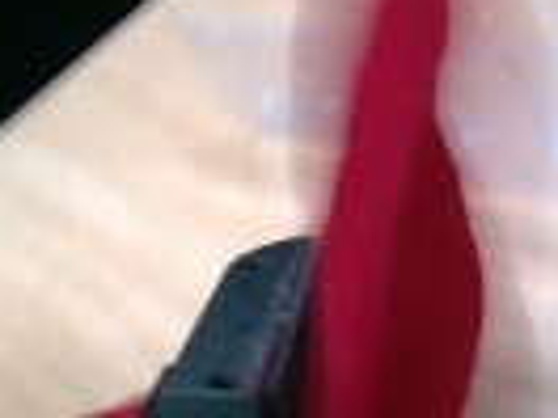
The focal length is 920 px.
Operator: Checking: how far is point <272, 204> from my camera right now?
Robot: 15.4 inches
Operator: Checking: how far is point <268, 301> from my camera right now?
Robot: 3.6 inches
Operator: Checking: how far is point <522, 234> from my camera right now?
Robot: 12.0 inches
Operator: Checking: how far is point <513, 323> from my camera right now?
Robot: 11.0 inches
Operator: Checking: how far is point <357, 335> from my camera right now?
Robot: 3.8 inches
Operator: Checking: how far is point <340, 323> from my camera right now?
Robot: 3.8 inches
